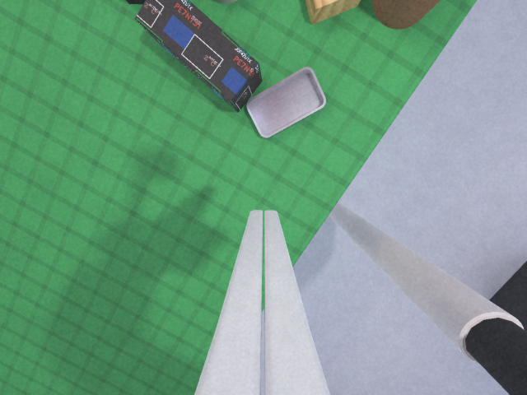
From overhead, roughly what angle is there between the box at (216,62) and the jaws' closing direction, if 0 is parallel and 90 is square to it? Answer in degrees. 40
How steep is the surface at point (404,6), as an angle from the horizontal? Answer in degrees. 89
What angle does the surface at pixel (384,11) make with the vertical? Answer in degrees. 1
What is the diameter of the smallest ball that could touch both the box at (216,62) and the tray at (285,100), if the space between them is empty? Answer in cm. 0.4
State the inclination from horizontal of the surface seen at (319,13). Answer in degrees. 90
